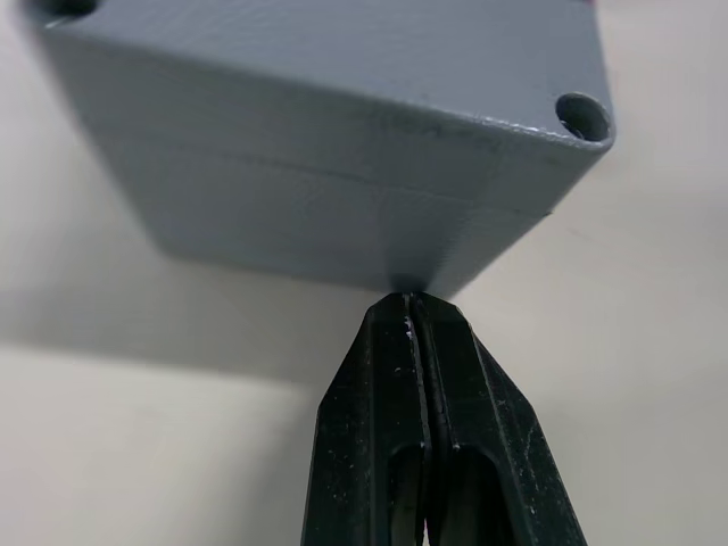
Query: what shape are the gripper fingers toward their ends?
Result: They taper to a narrow, blunt tip.
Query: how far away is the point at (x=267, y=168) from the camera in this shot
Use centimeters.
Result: About 6.3 cm.
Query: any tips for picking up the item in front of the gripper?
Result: Open the jaws, grip opposite sides squarely
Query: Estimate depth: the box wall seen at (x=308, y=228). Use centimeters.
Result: Its depth is about 7.6 cm.
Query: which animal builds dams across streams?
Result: Beavers build dams out of branches and mud.
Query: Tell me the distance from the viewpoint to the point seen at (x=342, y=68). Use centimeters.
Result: Maybe 5.1 cm.
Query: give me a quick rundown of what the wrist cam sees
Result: A grey box-like object with holes at its corners fills the upper part of the view, resting on a pale surface. Dark gripper jaws come up from the bottom edge, closed together, with their tips near the object's side. A soft shadow falls on the surface to the left.
